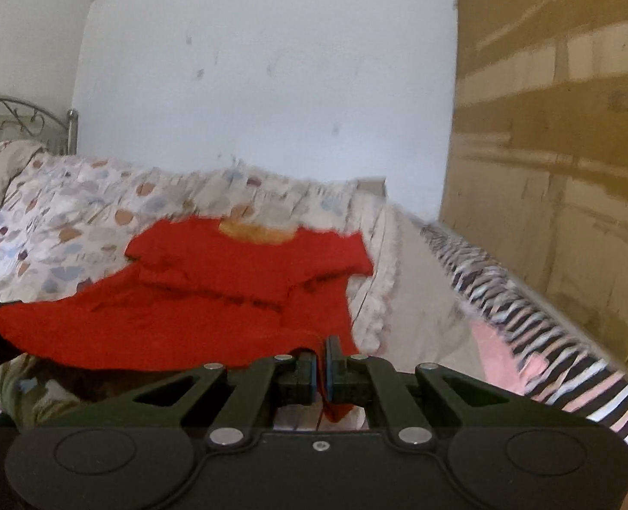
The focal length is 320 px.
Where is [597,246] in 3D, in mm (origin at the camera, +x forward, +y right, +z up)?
(524, 647, 27)

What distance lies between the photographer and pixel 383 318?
394 millimetres

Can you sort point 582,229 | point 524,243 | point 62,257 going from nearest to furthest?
point 62,257 < point 582,229 < point 524,243

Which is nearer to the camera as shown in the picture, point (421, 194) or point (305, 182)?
point (305, 182)

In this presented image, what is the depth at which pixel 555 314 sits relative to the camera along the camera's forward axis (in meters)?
0.632

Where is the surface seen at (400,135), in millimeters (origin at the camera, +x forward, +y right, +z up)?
(1561, 446, 625)

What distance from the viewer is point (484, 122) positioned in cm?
113.7

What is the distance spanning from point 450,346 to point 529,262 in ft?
2.253

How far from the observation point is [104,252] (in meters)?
0.546

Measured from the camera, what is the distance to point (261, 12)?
139.5 cm

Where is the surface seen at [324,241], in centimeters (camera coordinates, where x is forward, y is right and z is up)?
(62.7, 2.1, 2.7)

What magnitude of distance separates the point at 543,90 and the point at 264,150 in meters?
1.330

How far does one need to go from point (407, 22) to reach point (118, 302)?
1835mm

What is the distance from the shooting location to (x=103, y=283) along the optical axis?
38.4cm

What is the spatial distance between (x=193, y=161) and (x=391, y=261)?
1.438 m

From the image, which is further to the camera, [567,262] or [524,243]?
[524,243]

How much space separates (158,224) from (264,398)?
0.641m

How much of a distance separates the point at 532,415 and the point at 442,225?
161.4 centimetres

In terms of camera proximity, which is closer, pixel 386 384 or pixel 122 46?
pixel 386 384

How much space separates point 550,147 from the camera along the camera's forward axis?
0.711 m

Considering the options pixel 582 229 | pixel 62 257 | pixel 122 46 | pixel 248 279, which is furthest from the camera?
pixel 122 46

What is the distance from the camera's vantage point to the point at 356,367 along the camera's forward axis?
99mm

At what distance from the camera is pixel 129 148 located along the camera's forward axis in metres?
1.646
